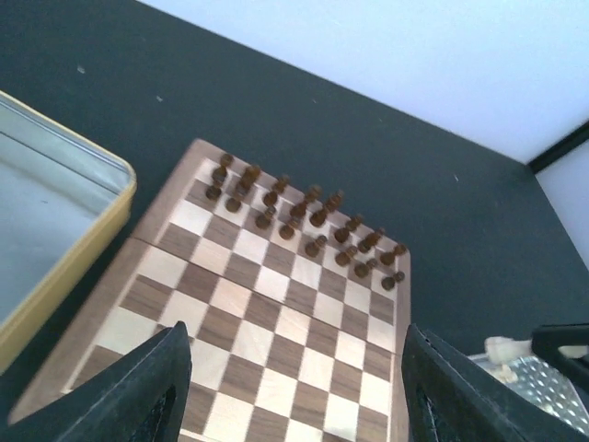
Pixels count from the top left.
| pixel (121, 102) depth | 16 inches |
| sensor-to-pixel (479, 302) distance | 20 inches |
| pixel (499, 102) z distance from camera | 29 inches |
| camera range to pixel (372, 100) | 26 inches |
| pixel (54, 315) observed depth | 10 inches |
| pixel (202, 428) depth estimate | 10 inches |
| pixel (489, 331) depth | 19 inches |
